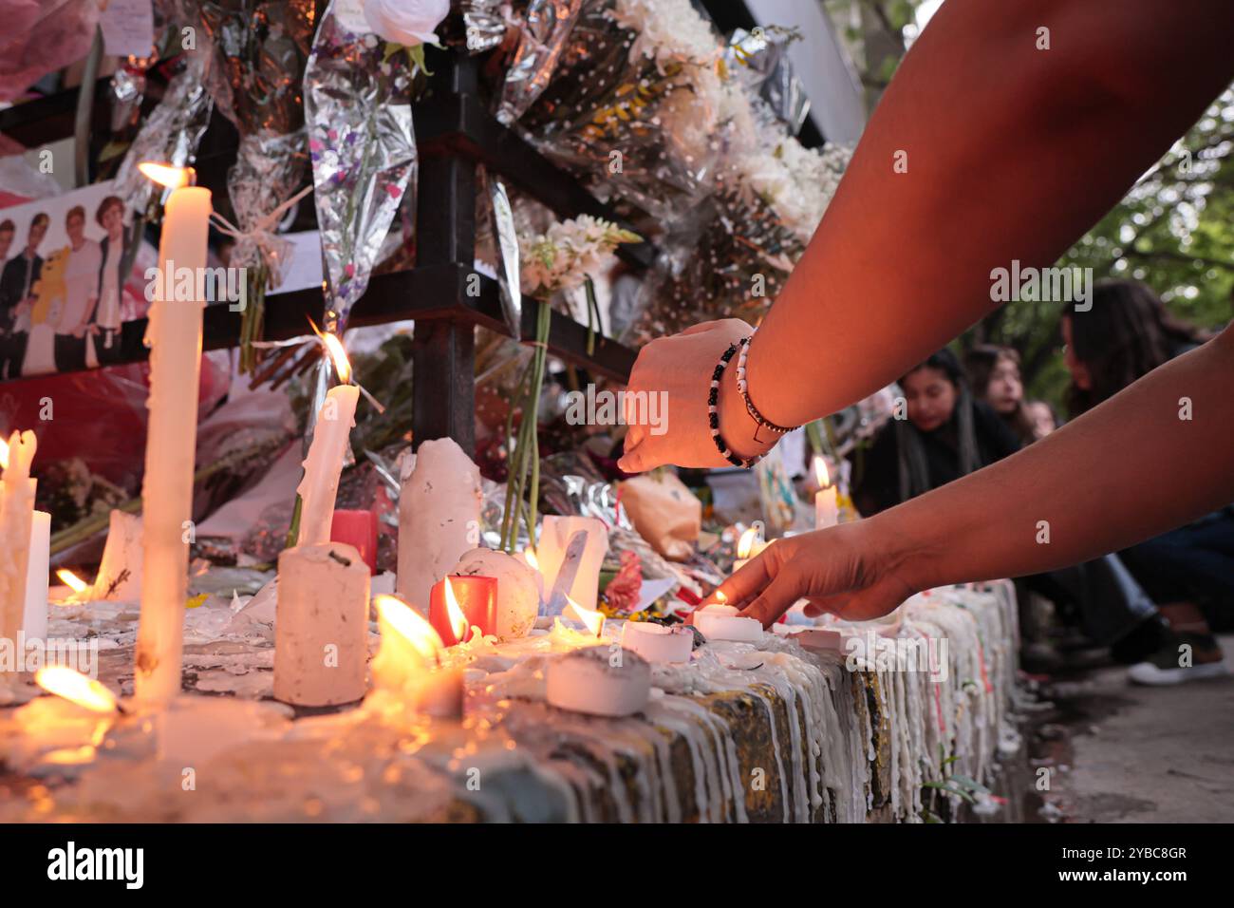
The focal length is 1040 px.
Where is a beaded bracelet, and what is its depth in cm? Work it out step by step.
Location: (716, 410)
Endpoints: (728, 345), (729, 463)
Apparent span = √((729 - 728)² + (463 - 345)²) = 118 px
Physical span ≈ 6.0 cm
Distance = focal length · physical span / apparent span = 1040 · 6.0 / 118 = 52.9 cm
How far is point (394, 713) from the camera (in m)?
0.362
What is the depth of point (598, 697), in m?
0.372
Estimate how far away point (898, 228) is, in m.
0.394
